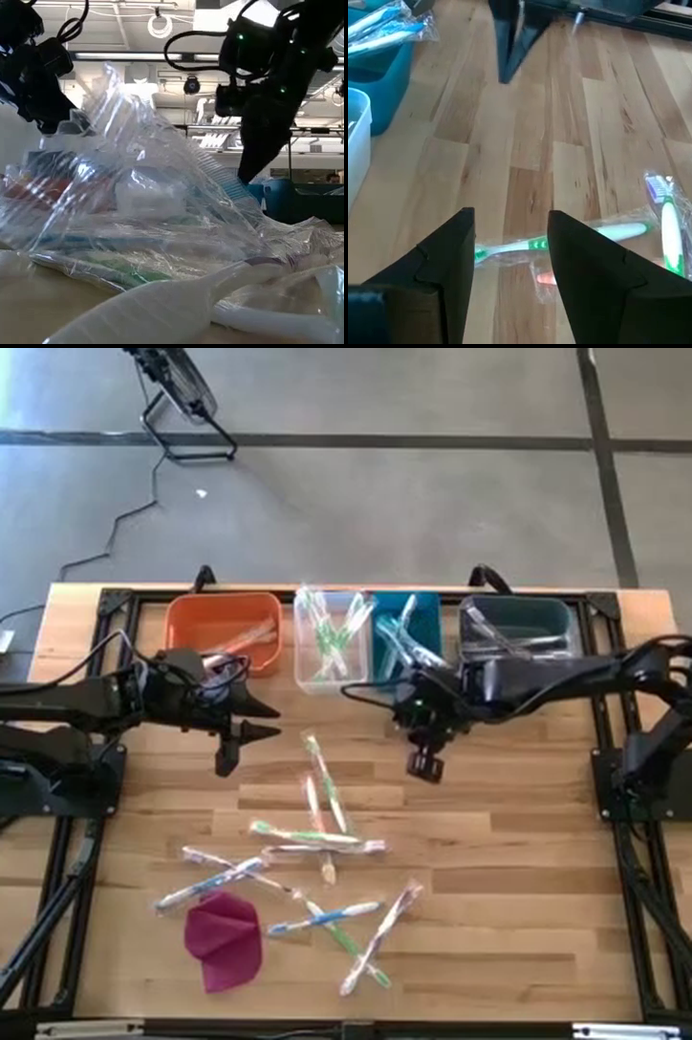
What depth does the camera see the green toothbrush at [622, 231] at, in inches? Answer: 10.7 in
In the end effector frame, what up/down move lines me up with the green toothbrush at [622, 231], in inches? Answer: Down 3.3 in
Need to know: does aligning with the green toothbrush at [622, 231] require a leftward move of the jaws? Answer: No
